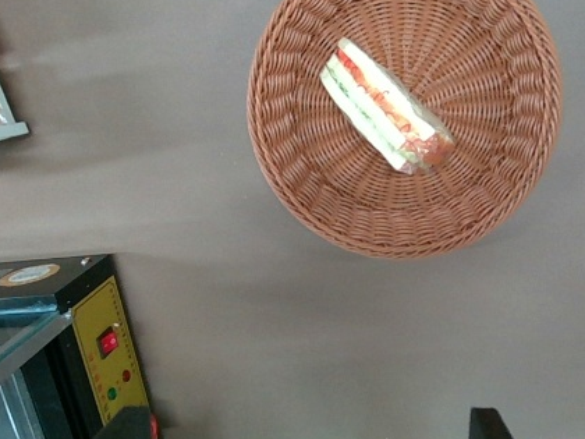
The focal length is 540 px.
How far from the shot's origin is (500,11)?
48.0cm

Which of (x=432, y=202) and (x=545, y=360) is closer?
(x=432, y=202)

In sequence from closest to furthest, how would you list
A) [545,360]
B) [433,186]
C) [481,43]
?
[481,43] → [433,186] → [545,360]

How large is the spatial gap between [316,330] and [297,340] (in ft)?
0.092

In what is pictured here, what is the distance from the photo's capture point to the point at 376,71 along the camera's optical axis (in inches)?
18.87

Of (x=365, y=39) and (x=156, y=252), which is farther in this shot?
(x=156, y=252)

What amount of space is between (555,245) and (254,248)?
0.339 m

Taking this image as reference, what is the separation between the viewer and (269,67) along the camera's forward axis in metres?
0.523

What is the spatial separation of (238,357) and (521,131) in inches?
16.66

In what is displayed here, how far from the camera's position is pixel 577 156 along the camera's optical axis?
0.538 meters

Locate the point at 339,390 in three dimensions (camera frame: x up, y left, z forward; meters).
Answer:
(-0.215, -0.059, 0.667)

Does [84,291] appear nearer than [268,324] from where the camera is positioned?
Yes

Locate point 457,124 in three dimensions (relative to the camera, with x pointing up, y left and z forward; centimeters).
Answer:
(9.6, -16.8, 53.9)

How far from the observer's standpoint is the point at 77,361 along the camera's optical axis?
0.576 metres

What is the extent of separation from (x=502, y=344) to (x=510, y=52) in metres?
0.330

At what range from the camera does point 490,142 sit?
0.538 meters

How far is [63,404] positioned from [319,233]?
1.033ft

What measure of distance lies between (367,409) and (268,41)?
0.449 metres

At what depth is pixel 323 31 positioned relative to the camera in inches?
21.24

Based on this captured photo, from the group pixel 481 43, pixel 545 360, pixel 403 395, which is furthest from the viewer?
pixel 403 395

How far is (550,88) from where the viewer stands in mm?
472

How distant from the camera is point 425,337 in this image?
2.055 feet

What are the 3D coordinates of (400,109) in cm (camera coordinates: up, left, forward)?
(9.3, -9.2, 45.3)
